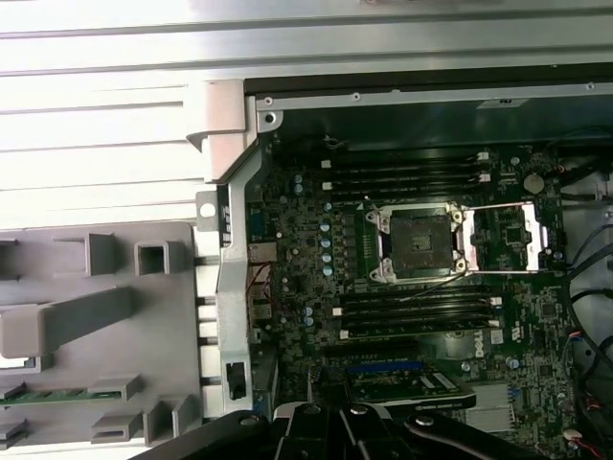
I want to know how far the socket at 419,244 is from the camera. If something is missing from the image, reply "unknown". -> 36.2 cm
depth of the surface at 90,34 -> 38.3 cm
What depth would a depth sensor at the camera report for the surface at 226,142? -> 21.4 cm
